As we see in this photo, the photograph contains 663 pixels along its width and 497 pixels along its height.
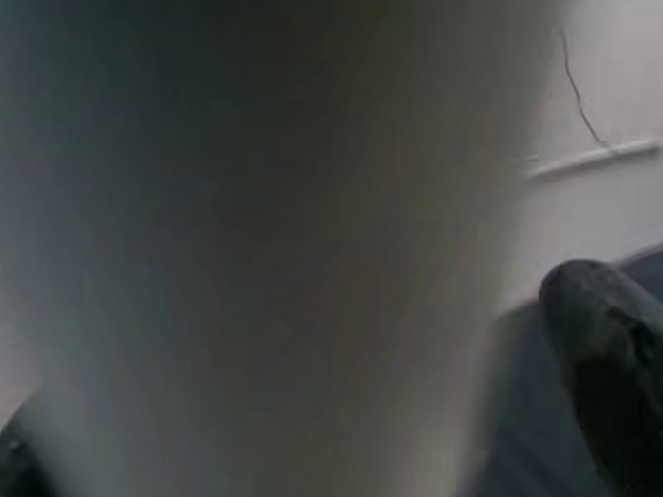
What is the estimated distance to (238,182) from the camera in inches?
2.35

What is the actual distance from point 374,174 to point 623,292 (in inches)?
1.45

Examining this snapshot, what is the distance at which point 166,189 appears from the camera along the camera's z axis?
0.06 m

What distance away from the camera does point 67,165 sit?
6.4cm

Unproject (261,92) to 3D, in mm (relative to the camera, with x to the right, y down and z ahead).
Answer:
(-8, -17, 58)

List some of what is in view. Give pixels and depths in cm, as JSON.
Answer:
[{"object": "leg", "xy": [268, 231], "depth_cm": 6.1}]

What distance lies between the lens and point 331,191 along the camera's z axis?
0.06 m

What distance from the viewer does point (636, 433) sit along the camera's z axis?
0.220ft

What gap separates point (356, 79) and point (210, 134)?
1.9cm

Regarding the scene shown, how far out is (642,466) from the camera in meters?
0.07

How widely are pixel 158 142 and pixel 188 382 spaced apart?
0.087 feet

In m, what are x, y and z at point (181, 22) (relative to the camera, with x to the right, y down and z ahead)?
(-0.016, -0.025, 0.057)

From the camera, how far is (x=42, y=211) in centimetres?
7.0

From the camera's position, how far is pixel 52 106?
0.212 ft
